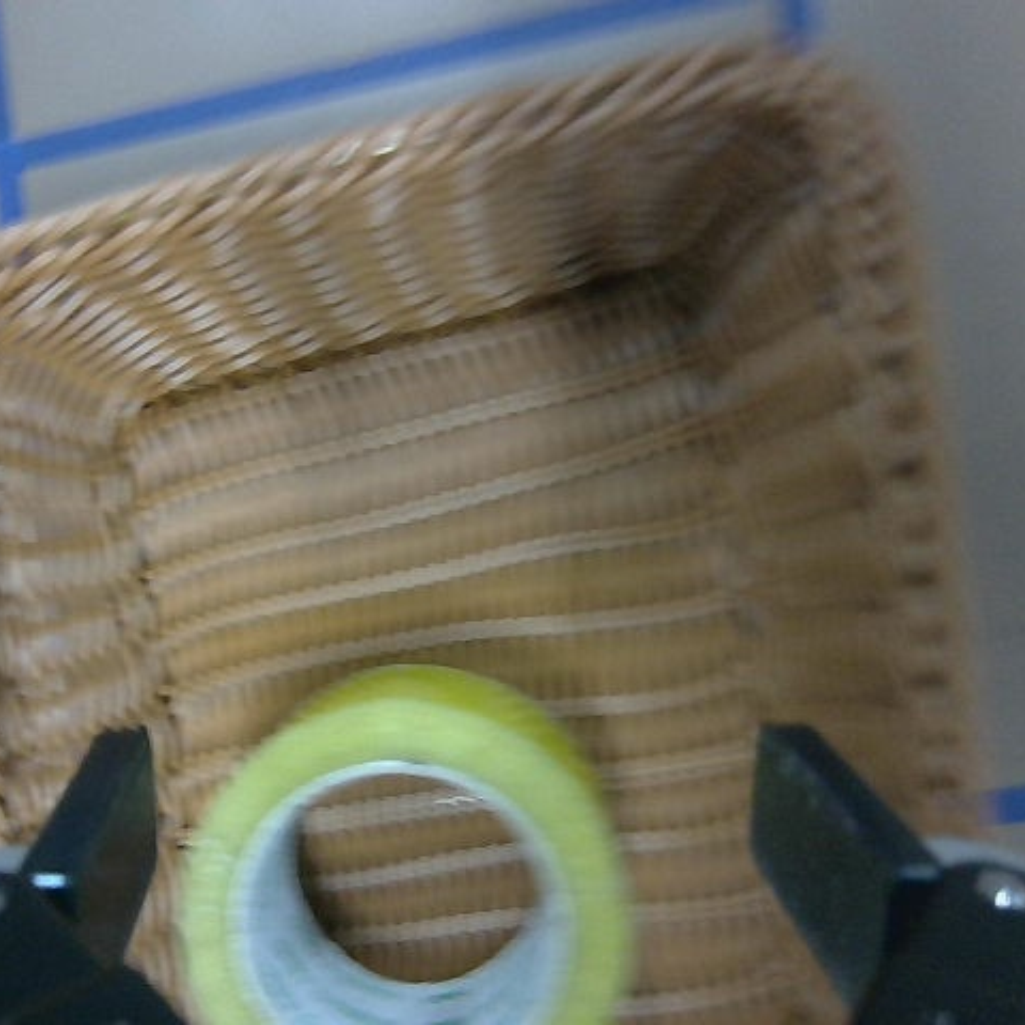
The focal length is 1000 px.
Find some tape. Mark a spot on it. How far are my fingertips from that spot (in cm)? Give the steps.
Where the fingertips would meet: at (452, 751), depth ≈ 15.9 cm
Tape: at (455, 727), depth ≈ 25.0 cm
Forward = object depth − fingertip depth = 25.0 − 15.9 = 9.1 cm
Right of the fingertips ≈ 0.7 cm
Down from the fingertips ≈ 1.6 cm
Straight-line distance = √(forward² + right² + down²) = √(9.1² + 0.7² + 1.6²) = 9.3 cm
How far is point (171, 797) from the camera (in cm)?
31.5
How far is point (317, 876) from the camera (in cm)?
31.2
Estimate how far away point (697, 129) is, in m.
0.233
